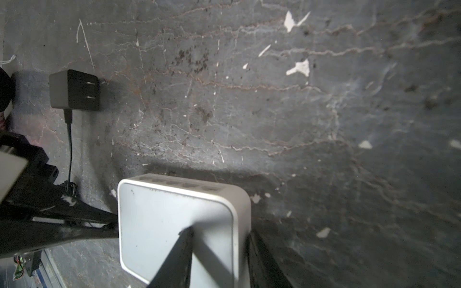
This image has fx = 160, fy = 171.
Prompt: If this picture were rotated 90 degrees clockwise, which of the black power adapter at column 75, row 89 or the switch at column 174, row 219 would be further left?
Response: The switch.

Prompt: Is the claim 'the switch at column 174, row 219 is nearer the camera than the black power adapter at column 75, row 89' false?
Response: No.

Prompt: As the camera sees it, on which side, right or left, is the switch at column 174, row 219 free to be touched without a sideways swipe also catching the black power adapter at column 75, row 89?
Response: Right.

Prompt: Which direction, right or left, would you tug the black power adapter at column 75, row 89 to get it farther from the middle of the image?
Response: Left.

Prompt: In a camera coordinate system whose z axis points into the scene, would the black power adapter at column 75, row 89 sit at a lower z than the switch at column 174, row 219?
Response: No.

